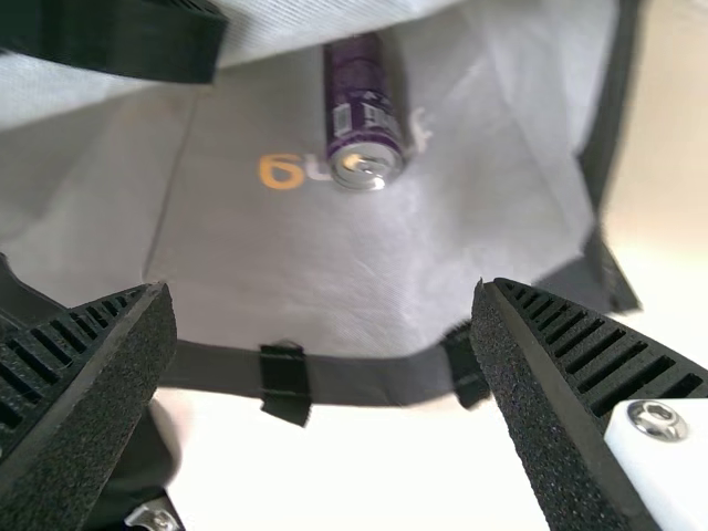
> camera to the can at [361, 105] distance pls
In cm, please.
32.9 centimetres, roughly.
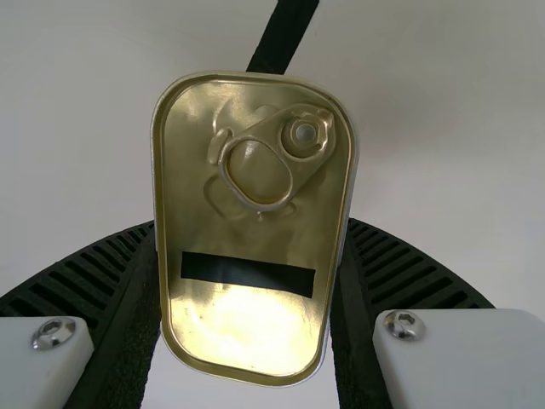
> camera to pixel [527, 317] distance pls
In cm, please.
6.3 centimetres, roughly.
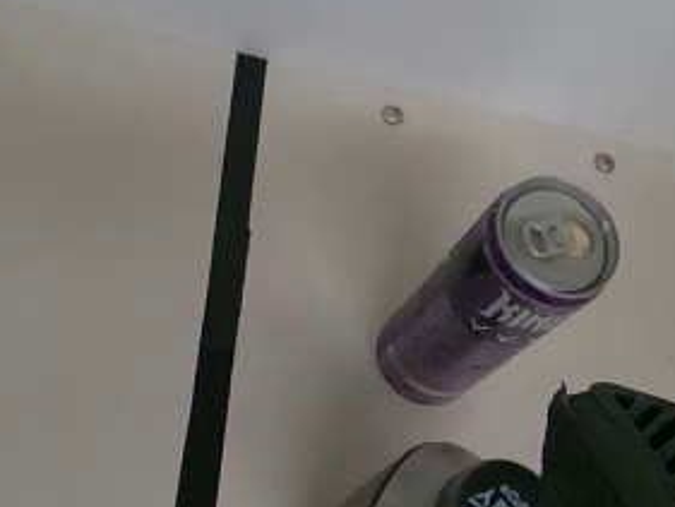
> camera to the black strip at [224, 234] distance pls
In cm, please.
51.7 centimetres, roughly.
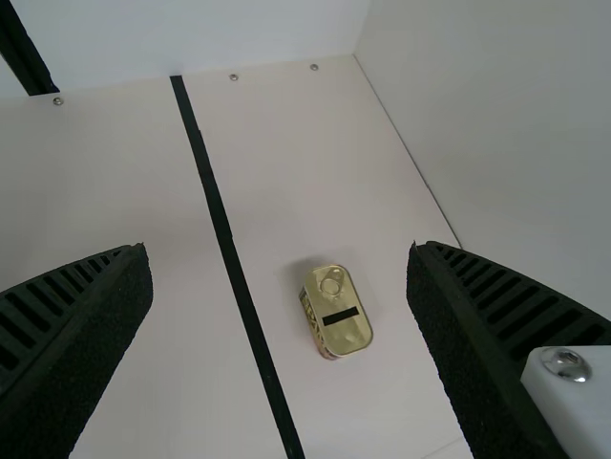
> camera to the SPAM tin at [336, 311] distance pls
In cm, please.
41.5 centimetres, roughly.
